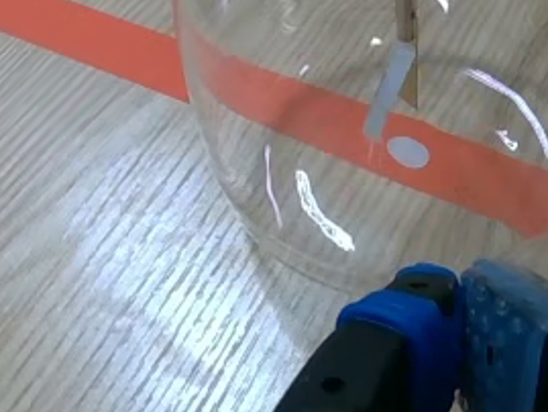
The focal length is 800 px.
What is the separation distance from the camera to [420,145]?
0.210 m

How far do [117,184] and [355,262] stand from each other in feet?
0.224

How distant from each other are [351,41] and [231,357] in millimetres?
102

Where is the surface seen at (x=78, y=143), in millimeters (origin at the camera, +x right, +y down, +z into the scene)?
(-52, -16, 228)

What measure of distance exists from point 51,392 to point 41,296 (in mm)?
26

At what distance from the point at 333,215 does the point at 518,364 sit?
9.0 centimetres

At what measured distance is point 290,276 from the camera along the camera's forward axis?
0.637 ft

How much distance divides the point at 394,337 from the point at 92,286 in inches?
4.11

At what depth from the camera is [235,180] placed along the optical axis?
0.210m

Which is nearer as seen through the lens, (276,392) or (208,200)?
(276,392)

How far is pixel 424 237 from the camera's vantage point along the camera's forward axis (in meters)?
0.192

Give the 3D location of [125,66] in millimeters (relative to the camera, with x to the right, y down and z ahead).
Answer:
(-42, -40, 243)

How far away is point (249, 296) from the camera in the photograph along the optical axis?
0.633 ft

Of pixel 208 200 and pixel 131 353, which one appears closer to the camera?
pixel 131 353

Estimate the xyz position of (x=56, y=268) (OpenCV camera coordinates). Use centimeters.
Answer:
(-5.3, 1.6, 20.6)

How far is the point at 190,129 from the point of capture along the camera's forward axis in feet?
0.742

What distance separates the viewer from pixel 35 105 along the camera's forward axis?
0.784 ft

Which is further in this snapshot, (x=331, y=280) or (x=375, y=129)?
(x=375, y=129)

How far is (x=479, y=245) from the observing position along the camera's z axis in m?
0.188

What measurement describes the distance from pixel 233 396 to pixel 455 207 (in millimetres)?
71

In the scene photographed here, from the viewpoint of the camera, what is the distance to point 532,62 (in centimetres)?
22.3
